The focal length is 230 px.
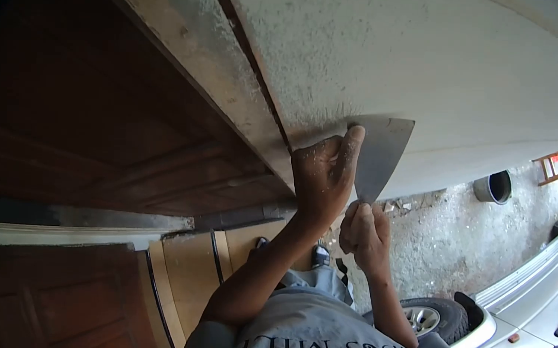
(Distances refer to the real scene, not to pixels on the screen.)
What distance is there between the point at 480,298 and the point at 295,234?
1.58 metres

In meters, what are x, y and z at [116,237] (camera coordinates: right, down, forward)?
(-0.804, 0.277, 0.884)

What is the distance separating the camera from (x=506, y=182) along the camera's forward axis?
127.8 cm

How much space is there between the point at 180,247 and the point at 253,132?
1291mm

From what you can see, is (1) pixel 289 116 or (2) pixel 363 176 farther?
(2) pixel 363 176

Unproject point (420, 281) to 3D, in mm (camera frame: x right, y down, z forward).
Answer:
(1063, 791, 1349)

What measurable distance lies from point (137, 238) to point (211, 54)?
4.180 ft

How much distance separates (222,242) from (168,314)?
589 mm

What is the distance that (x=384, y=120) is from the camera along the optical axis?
0.20m

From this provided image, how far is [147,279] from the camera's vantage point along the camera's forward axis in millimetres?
1084

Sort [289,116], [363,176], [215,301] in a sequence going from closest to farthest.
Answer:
[289,116], [363,176], [215,301]

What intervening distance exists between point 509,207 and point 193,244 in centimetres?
282.3

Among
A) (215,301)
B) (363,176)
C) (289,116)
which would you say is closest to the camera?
(289,116)

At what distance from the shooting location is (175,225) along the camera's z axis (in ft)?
4.33

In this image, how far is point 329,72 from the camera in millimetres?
137

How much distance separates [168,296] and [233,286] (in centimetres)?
124.3

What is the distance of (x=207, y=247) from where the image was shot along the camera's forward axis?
47.90 inches

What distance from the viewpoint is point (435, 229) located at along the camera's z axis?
1.43 meters

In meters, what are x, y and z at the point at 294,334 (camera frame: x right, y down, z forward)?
(0.014, 0.185, 0.218)

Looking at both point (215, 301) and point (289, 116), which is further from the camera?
point (215, 301)

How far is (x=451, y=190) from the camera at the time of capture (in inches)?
58.35

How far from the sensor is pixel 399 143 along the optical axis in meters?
0.21
